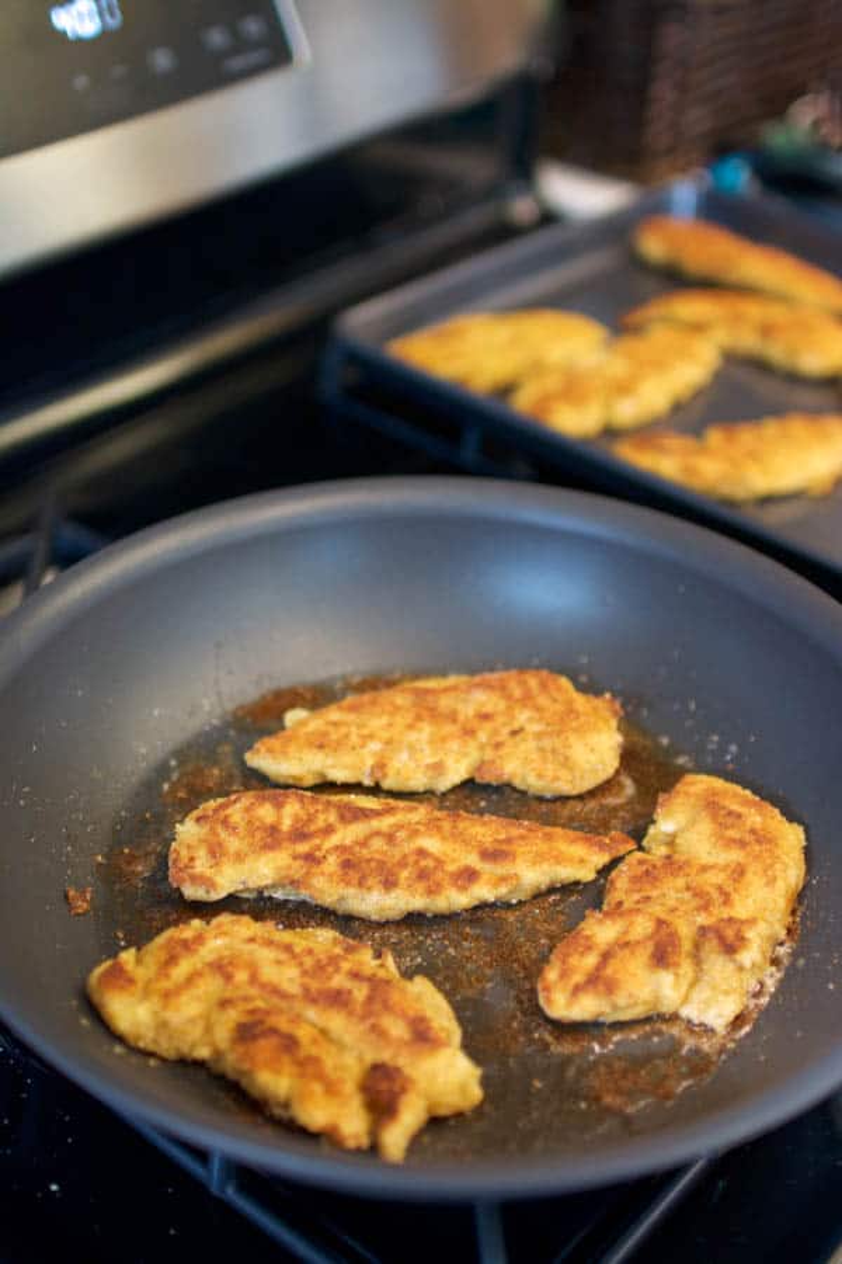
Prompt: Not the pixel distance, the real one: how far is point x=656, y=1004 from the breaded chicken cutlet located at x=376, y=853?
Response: Approx. 3.8 in.

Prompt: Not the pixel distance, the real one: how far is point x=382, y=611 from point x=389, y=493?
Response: Approx. 1.6 in.

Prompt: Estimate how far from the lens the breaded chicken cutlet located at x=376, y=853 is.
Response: Approx. 24.9 in.

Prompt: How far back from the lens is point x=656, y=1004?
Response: Approx. 23.4 in.

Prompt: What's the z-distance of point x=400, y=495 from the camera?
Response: Approx. 28.9 in.

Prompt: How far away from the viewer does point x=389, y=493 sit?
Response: Approx. 28.8 in.

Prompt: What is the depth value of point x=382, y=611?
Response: Approx. 28.9 in.

